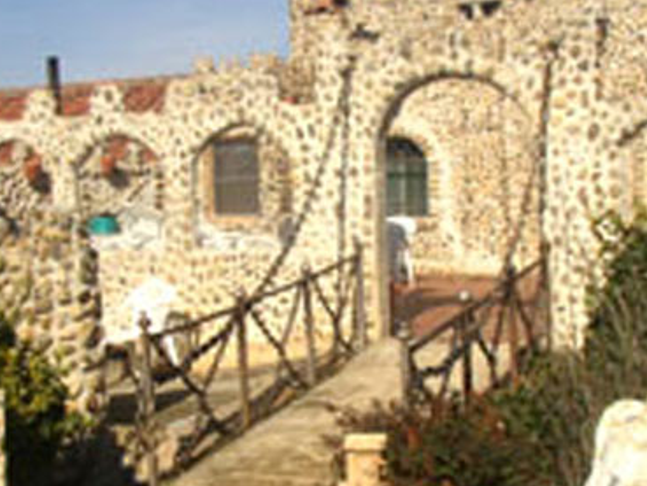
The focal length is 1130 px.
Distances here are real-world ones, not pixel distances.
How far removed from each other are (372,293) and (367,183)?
1255 mm

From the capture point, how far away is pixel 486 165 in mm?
20396

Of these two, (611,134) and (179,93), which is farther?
(179,93)

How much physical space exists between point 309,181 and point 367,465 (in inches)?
320

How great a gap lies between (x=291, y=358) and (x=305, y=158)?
8.08ft

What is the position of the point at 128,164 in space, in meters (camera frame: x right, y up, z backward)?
(-3.68, 1.49, -21.38)

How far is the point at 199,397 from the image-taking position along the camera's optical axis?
895 centimetres

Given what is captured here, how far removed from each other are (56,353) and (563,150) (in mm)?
5438

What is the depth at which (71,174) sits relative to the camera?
648 inches

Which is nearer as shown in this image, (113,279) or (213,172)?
(113,279)

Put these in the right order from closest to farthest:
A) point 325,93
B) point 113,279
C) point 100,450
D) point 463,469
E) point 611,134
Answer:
point 463,469, point 100,450, point 611,134, point 325,93, point 113,279

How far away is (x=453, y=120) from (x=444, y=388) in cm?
1386

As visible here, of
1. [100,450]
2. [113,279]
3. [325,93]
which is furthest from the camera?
[113,279]

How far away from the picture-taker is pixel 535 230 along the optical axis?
64.8ft

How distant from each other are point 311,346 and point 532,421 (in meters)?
3.65

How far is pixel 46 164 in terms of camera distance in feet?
54.8

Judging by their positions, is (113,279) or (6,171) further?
(6,171)

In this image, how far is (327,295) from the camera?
13.1m

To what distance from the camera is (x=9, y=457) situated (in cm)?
770

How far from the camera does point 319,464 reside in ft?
27.1

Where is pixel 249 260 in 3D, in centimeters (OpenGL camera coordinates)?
(-94, -22, -1442)

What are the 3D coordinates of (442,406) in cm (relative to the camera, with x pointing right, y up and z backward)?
(68, -93, -642)

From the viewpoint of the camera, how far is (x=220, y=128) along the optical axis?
1458cm
